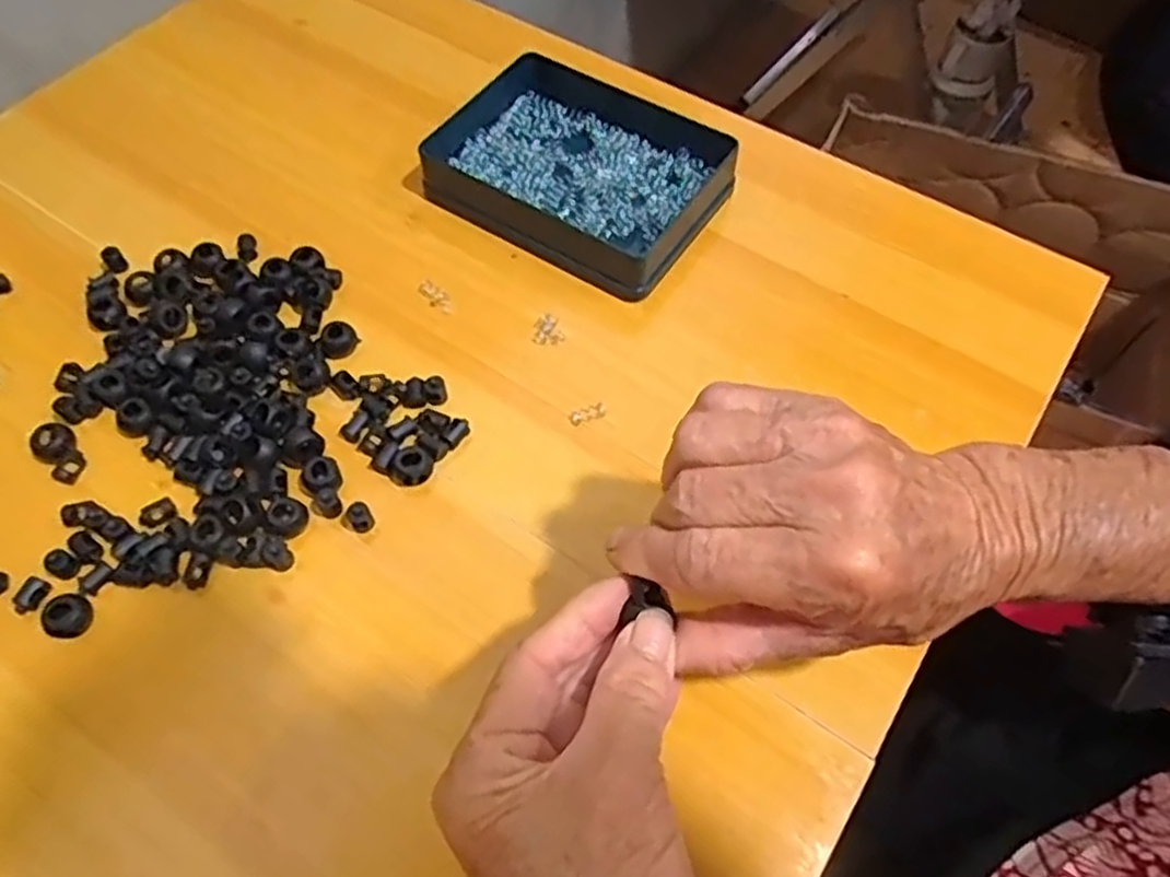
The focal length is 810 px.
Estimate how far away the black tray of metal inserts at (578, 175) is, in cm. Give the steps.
Endpoints: (453, 113), (697, 236)
Real size ≈ 15.3 cm
Size in pixels = √((697 - 453)² + (236 - 113)²) = 273 px
Depth = focal length · real size / size in pixels = 810 · 15.3 / 273 = 45.4 cm
